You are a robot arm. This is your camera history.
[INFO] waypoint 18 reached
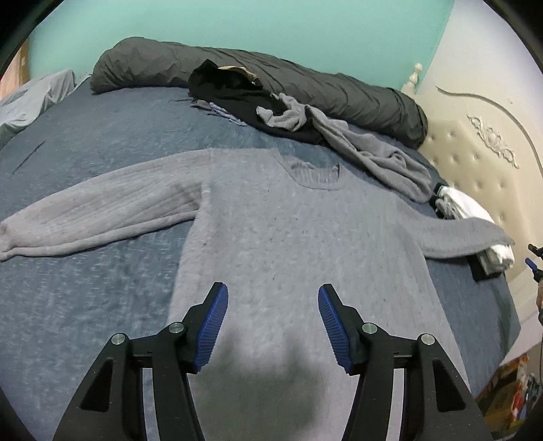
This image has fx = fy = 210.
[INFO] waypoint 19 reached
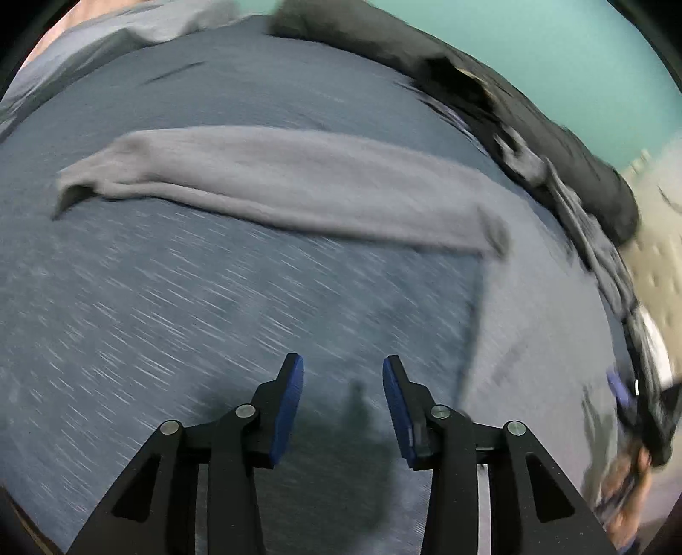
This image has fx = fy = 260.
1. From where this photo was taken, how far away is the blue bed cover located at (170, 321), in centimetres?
13.8
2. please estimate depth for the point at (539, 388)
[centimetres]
21.3
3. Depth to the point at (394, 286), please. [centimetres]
21.1
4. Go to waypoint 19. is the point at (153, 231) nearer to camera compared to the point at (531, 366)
yep
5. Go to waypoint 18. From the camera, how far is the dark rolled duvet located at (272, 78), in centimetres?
69.7
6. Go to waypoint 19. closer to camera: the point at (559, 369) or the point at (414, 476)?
point at (414, 476)
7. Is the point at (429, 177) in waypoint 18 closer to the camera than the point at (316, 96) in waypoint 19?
nope
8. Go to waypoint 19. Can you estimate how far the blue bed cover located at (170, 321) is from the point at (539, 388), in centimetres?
34.3
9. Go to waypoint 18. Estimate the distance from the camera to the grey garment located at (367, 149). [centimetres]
57.1
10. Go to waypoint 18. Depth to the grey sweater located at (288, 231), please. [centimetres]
31.8
